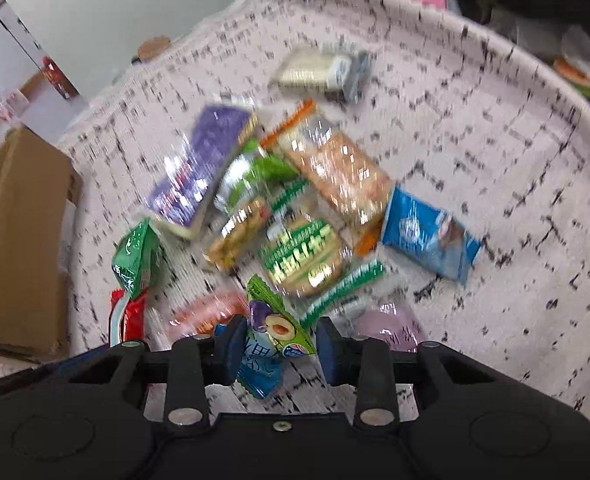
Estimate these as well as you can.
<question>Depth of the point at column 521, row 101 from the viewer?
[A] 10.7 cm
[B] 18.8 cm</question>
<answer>B</answer>
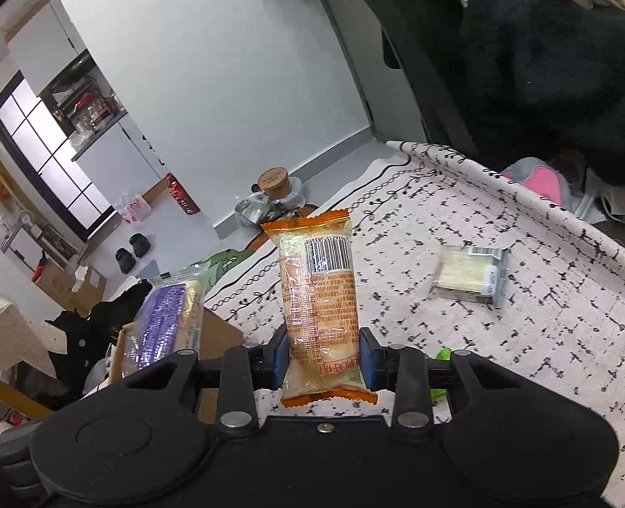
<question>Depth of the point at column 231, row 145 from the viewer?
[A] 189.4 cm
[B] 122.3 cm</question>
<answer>B</answer>
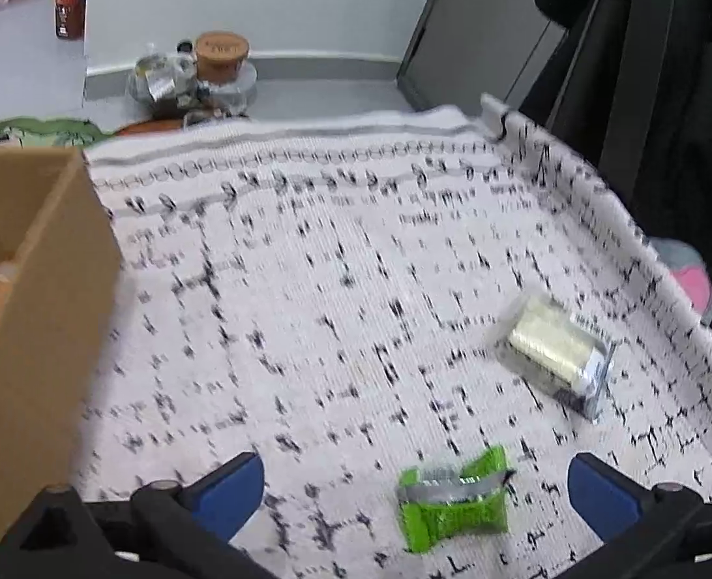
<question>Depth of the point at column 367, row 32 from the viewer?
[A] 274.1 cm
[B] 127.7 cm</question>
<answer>B</answer>
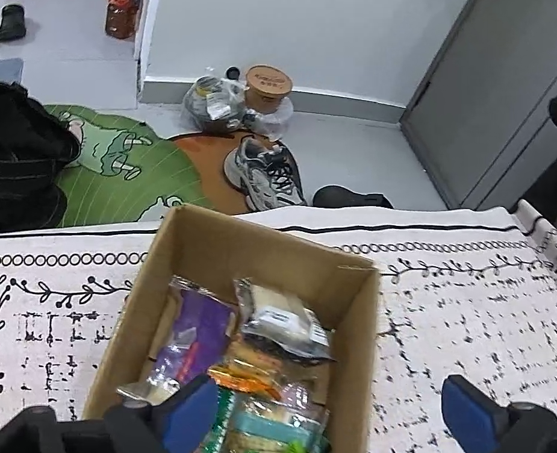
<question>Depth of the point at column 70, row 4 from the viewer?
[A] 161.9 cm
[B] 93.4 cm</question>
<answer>A</answer>
